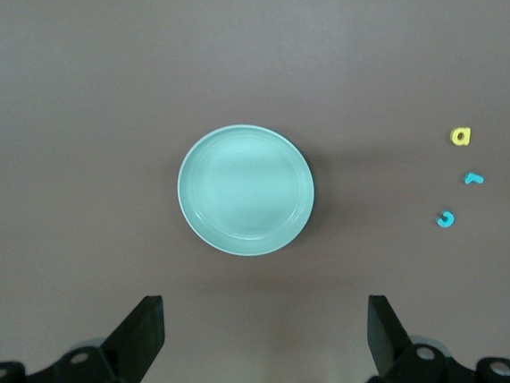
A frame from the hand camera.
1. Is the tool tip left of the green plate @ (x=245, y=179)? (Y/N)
N
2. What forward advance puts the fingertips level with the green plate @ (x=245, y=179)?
35.6 cm
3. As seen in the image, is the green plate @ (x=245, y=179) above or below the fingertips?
above
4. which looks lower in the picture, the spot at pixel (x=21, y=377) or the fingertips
the spot at pixel (x=21, y=377)
